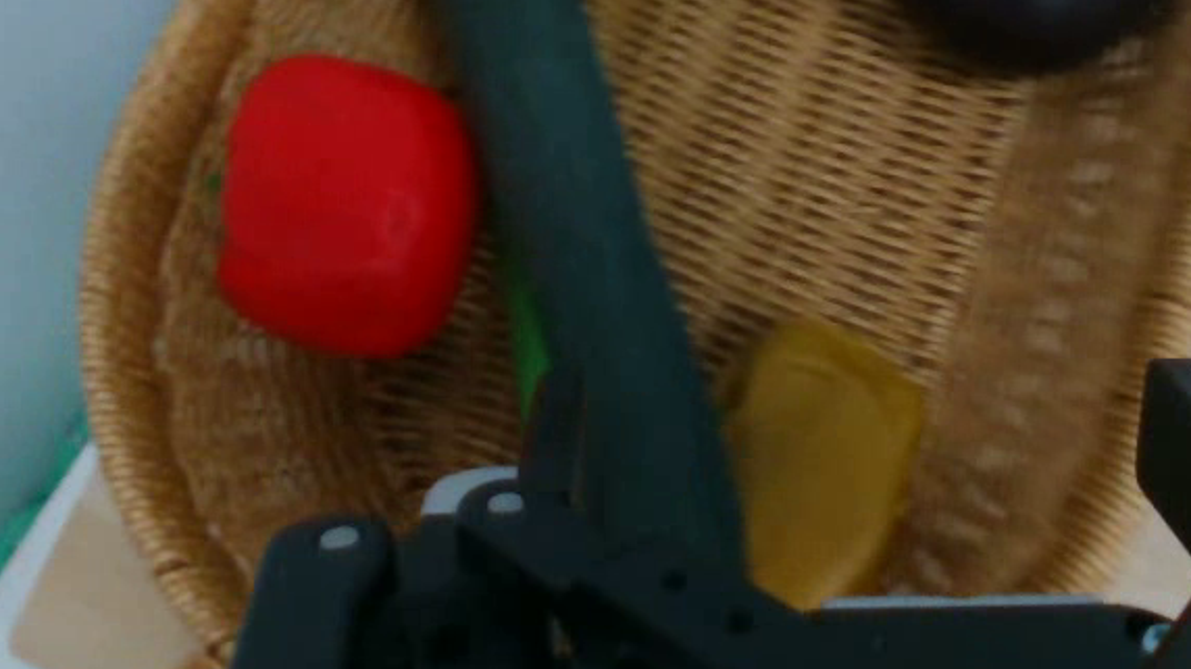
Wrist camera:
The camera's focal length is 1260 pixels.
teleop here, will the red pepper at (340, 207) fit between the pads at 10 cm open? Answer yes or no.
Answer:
yes
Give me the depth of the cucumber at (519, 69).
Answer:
31.2 cm
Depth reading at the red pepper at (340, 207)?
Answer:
31.2 cm
